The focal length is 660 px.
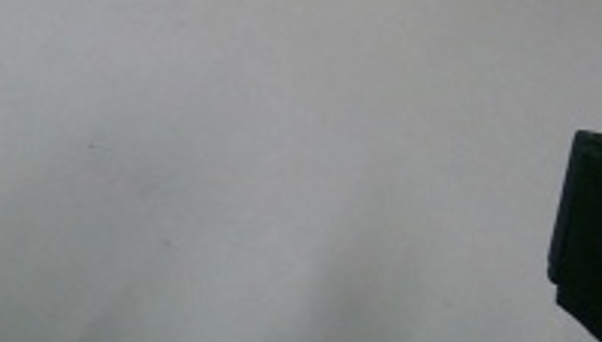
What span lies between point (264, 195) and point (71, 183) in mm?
46

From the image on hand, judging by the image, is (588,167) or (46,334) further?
(46,334)

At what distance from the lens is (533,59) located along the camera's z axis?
0.214 m

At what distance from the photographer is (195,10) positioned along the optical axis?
0.193m

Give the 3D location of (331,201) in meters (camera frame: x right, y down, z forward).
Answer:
(0.007, 0.007, 0.165)

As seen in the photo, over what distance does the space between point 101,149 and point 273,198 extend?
0.144 feet

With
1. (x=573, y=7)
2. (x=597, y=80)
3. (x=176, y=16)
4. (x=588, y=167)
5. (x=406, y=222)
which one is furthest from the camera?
(x=573, y=7)

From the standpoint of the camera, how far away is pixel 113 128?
0.529ft

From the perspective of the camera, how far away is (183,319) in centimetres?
13.8

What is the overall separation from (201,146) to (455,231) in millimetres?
64

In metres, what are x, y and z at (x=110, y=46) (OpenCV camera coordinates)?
(-0.053, -0.035, 0.177)

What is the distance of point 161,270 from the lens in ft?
0.469

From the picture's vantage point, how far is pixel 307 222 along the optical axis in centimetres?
16.0

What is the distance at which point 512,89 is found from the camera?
0.204 meters

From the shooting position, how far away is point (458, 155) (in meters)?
0.183

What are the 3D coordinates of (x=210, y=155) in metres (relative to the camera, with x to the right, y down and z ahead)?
(-0.023, -0.004, 0.164)

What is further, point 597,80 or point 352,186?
point 597,80

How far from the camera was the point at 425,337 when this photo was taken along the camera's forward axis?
0.151m

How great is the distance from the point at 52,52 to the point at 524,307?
13.2 centimetres

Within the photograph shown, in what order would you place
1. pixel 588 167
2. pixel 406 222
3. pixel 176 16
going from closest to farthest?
pixel 588 167 → pixel 406 222 → pixel 176 16

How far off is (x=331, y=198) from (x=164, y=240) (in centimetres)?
4.3

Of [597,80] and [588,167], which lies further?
[597,80]

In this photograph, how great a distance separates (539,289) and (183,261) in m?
0.082
